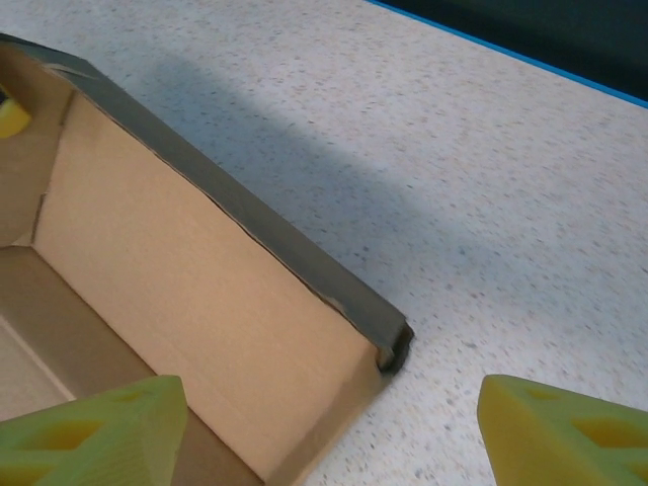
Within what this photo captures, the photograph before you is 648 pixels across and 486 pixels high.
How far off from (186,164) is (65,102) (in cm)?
12.9

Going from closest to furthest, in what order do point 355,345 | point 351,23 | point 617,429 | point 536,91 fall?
1. point 617,429
2. point 355,345
3. point 536,91
4. point 351,23

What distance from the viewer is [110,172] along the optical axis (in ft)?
0.89

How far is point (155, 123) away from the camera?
23.2 cm

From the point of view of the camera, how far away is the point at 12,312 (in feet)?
0.90

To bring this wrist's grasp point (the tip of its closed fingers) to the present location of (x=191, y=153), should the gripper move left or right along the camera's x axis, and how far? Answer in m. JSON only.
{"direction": "left", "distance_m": 0.077}

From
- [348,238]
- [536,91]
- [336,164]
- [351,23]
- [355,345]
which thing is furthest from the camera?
[351,23]

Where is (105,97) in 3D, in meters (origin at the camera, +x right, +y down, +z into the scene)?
(-0.126, -0.086, 0.225)

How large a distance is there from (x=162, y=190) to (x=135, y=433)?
20.8 cm

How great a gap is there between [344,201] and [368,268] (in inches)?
2.46

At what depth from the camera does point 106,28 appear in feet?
1.37

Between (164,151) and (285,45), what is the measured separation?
0.834ft

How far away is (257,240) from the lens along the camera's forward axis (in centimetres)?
18.6

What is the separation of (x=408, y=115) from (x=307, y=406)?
0.886 feet

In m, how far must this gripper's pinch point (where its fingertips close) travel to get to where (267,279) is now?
0.15

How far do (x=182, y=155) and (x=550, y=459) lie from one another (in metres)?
0.21

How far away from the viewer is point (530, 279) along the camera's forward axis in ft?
1.02

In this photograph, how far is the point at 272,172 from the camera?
35.1cm

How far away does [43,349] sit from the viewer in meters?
0.27

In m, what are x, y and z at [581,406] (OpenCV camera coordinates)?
(0.047, 0.029, 0.072)

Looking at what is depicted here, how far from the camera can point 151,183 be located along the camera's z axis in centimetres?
25.7

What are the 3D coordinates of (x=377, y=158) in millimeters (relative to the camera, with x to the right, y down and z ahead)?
(46, -79, 354)

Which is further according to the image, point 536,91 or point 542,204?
point 536,91

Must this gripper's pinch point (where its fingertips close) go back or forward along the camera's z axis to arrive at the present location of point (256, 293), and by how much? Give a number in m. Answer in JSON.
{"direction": "forward", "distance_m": 0.145}

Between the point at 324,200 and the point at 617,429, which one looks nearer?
the point at 617,429

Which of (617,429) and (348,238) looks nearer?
(617,429)

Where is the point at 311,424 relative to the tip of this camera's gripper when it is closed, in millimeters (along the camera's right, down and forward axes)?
(-10, 73, 146)
